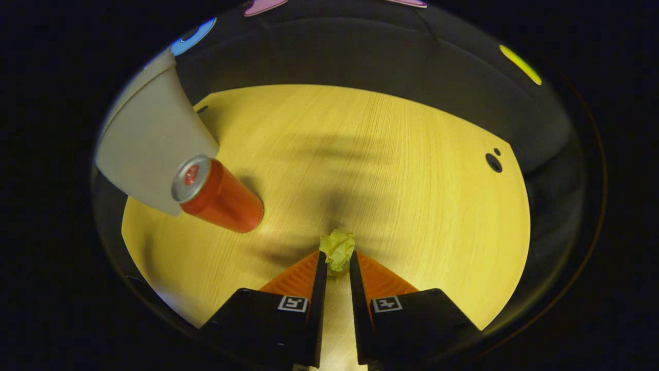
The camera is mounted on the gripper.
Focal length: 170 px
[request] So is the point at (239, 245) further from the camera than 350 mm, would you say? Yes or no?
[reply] No.
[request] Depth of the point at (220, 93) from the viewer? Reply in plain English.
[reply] The distance from the camera to the point at (220, 93) comes out to 397 mm.
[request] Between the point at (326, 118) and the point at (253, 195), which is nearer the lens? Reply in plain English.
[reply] The nearer to the camera, of the point at (253, 195) and the point at (326, 118), is the point at (253, 195).
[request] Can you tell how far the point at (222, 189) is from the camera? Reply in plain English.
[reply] The distance between the lens and the point at (222, 189) is 115 mm.
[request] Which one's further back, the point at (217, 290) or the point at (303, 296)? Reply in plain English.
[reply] Seen from the camera, of the point at (217, 290) and the point at (303, 296) the further one is the point at (217, 290).
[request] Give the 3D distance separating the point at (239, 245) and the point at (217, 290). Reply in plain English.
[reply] Taking depth into account, the point at (239, 245) and the point at (217, 290) are 96 mm apart.
